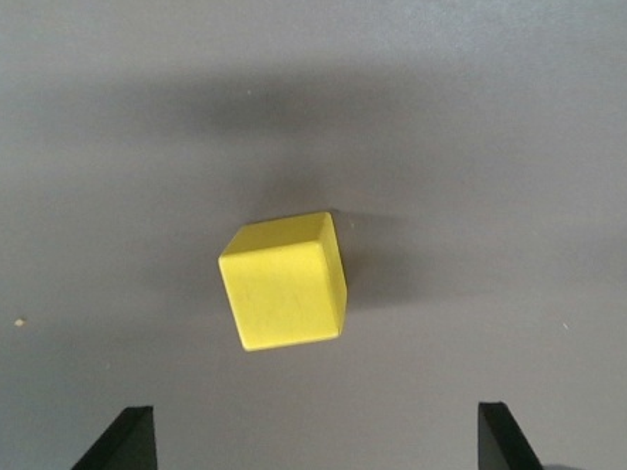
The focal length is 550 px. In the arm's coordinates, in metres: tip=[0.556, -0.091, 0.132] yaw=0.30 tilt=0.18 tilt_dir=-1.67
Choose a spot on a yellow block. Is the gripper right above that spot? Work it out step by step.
Yellow block: pixel (282, 269)
Spot straight below the gripper: (348, 252)
Error right in the picture: about -0.027 m
Error up in the picture: about 0.008 m, ignoring height (the point only appears below the landing spot because of the viewpoint)
Picture right, in the arm's axes = (cos(yaw), sin(yaw)) = (cos(0.30), sin(0.30)) = (0.955, 0.296)
Picture up, in the arm's axes = (-sin(yaw), cos(yaw)) = (-0.296, 0.955)
Move = error right * picture right + error up * picture up = -0.027 * (0.955, 0.296) + 0.008 * (-0.296, 0.955) = (-0.028, 0.000) m
Target = tip + move = (0.556, -0.091) + (-0.028, 0.000) = (0.528, -0.091) m
Length of the move = sqrt((-0.028)^2 + 0.000^2) = 0.028 m
Lined up (within 0.02 m)? 0.028 >= 0.02, so no
